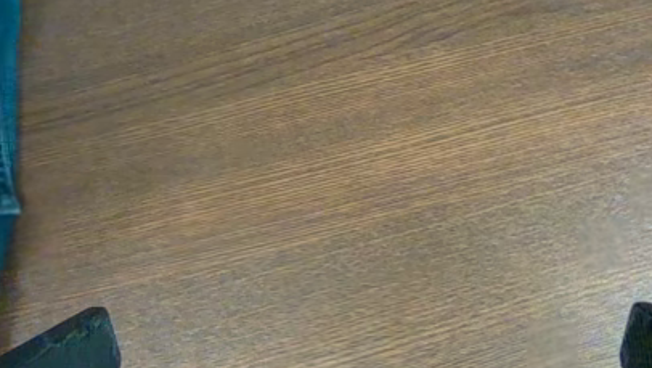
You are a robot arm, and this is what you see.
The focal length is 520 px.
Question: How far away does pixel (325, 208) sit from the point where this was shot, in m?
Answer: 0.302m

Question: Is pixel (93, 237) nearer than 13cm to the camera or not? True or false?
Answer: false

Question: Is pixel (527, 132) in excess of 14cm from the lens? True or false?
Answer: true

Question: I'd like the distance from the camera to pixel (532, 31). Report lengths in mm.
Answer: 309mm

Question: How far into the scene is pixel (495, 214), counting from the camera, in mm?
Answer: 288mm

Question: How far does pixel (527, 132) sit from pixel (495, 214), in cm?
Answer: 5.3cm

